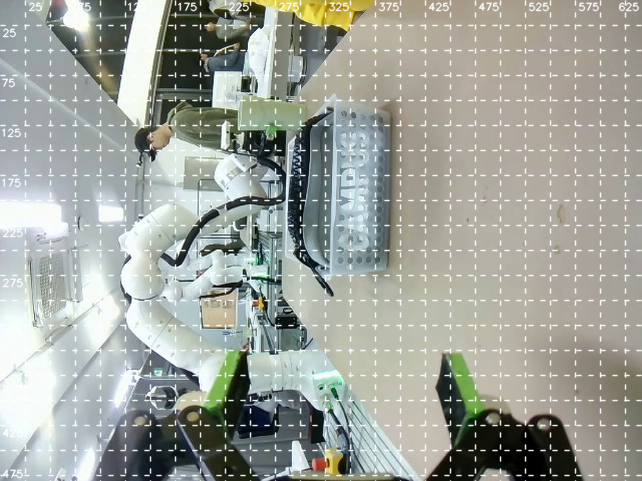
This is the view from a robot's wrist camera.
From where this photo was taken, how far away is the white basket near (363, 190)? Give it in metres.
0.4 meters
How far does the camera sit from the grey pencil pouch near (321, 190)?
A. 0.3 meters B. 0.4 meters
B
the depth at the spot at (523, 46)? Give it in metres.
0.2 meters
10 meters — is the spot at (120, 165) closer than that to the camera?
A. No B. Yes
B
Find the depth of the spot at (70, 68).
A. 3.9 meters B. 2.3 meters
B
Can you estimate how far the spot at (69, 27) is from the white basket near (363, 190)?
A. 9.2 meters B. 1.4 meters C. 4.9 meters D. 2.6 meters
C
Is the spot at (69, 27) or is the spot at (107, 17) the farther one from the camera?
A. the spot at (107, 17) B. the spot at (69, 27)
A
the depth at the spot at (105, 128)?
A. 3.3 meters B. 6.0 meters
A
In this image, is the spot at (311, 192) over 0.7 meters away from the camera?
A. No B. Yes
A
